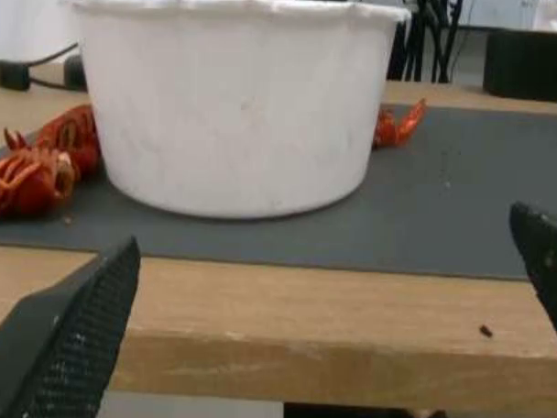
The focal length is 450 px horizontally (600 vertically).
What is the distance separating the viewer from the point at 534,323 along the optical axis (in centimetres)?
18.4

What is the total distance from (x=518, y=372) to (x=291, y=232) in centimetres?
12.1

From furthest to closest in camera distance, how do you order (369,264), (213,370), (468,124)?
(468,124) > (369,264) > (213,370)

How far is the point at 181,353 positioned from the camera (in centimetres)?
17.5

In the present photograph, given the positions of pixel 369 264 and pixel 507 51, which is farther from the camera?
pixel 507 51

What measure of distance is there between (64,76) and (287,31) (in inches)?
19.81

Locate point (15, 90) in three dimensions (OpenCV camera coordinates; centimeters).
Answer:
(-34.0, -11.5, 57.7)

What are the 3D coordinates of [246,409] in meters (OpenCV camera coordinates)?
(-0.070, 0.338, 1.014)

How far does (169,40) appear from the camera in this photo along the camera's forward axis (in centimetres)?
21.6

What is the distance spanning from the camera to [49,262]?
21.6cm

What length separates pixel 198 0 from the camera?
205mm

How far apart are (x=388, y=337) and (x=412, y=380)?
0.015m

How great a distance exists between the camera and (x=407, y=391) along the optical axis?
0.571 feet

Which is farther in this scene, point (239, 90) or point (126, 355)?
point (239, 90)

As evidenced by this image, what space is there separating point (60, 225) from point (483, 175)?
296 millimetres

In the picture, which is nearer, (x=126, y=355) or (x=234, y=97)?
(x=126, y=355)

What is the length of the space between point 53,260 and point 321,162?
0.473ft

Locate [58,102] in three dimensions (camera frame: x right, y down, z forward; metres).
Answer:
(-0.260, -0.095, 0.529)

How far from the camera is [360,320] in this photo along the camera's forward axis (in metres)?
0.183

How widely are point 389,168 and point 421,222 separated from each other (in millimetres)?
92

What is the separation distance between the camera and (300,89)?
230 millimetres

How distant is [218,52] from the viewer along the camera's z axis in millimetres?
215

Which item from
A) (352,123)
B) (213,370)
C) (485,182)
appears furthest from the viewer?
(485,182)
